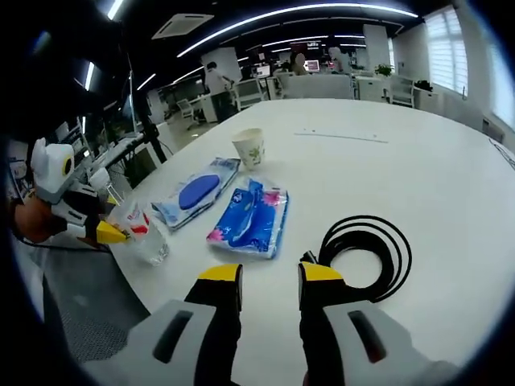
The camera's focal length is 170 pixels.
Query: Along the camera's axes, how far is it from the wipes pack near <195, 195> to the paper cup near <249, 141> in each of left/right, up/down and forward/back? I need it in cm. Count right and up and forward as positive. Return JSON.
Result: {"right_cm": 11.6, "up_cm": 11.1, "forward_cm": -0.3}
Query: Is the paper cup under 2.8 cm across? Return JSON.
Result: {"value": false}
